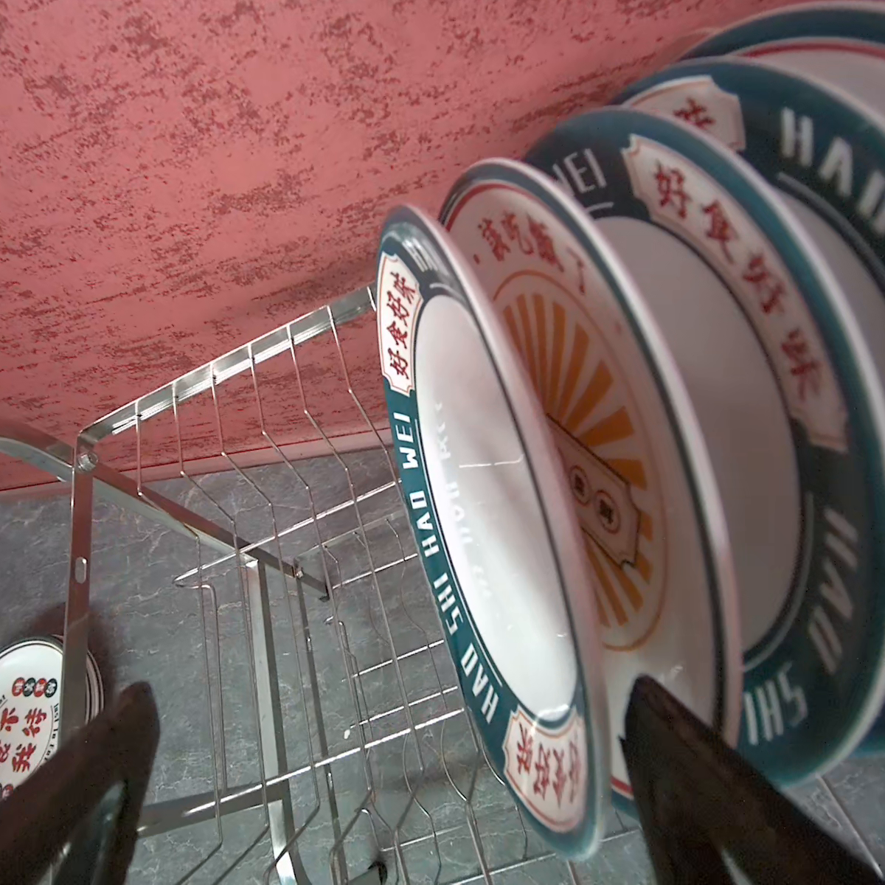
| the teal-banded plate seen at <723, 259> up/down from approach axis (gripper frame) | Up by 7 centimeters. |
| end effector to the teal-banded plate seen at <723, 259> axial | 5 centimeters. |
| end effector lateral offset to the teal-banded plate seen at <723, 259> | Right by 7 centimeters. |
